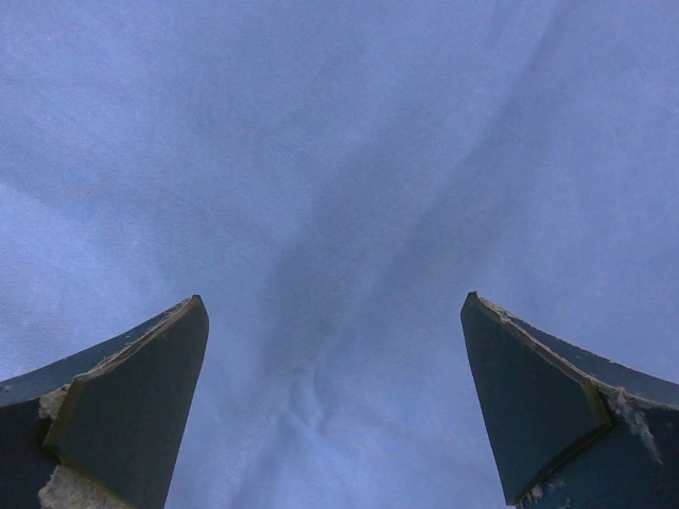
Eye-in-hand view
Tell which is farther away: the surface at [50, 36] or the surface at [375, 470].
the surface at [375, 470]
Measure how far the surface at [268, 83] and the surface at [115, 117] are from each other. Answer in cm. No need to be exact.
7 cm
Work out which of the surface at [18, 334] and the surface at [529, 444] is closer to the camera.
the surface at [529, 444]
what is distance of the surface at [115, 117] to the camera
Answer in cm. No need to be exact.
19 cm
